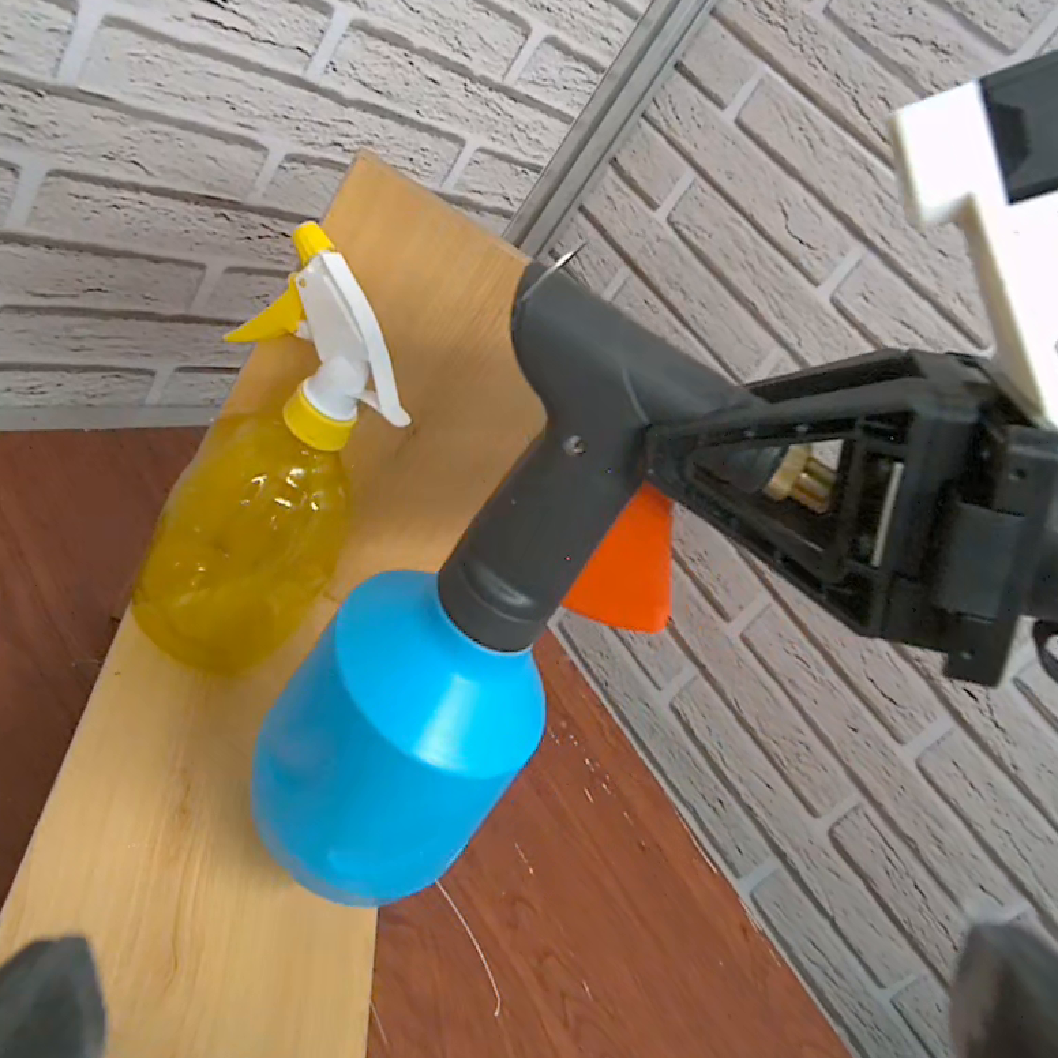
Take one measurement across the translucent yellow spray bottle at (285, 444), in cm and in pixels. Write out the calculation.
True span: about 19.2 cm
Edges: (181, 658), (361, 289)
Span in the image = sqrt((361 - 181)^2 + (658 - 289)^2) = 411 px
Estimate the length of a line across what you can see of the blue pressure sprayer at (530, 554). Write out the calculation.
True span: about 24.1 cm
Edges: (331, 898), (657, 337)
Span in the image = sqrt((657 - 331)^2 + (898 - 337)^2) = 649 px
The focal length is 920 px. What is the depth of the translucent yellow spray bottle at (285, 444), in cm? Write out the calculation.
Distance from the camera = focal length * true span / span in the image = 920 * 19.2 / 411 = 43.0 cm
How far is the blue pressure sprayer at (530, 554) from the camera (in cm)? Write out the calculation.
Distance from the camera = focal length * true span / span in the image = 920 * 24.1 / 649 = 34.2 cm
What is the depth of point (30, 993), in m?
0.085
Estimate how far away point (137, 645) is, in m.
0.444
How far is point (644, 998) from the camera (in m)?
0.567
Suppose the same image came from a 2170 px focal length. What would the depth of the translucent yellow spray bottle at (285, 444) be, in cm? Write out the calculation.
Distance from the camera = focal length * true span / span in the image = 2170 * 19.2 / 411 = 101.4 cm
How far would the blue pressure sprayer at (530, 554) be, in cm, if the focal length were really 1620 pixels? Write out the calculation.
Distance from the camera = focal length * true span / span in the image = 1620 * 24.1 / 649 = 60.2 cm
